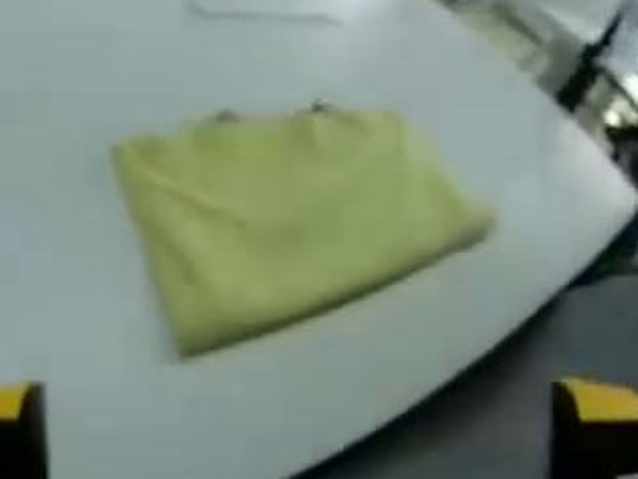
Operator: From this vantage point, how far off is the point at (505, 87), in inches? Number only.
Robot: 30.9
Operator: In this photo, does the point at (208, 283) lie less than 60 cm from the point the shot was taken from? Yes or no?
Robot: Yes.
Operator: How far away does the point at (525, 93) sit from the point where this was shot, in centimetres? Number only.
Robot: 81.6
